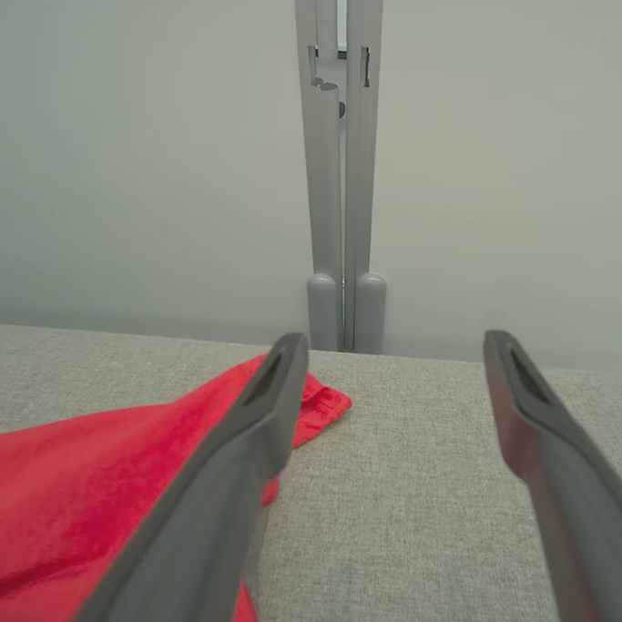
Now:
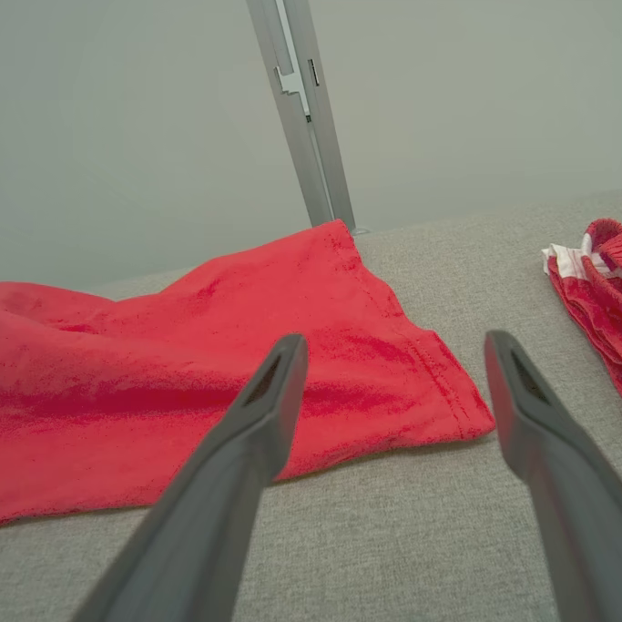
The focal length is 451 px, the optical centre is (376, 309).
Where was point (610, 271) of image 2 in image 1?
out of view
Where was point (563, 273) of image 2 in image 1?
out of view
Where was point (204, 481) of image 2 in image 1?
on the gripper
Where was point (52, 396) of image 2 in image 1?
out of view
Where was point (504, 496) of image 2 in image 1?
out of view
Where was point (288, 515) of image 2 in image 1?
out of view
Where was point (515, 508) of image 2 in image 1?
out of view
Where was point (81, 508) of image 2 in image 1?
out of view
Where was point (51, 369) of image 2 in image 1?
out of view
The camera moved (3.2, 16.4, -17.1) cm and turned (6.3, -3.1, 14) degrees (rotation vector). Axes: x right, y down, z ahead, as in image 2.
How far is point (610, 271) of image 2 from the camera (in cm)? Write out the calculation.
Match in image 1: out of view, so can't triangulate
Depth by eye ≈ 27.8 cm
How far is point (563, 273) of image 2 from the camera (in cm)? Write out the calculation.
Match in image 1: out of view, so can't triangulate
Depth by eye ≈ 30.4 cm
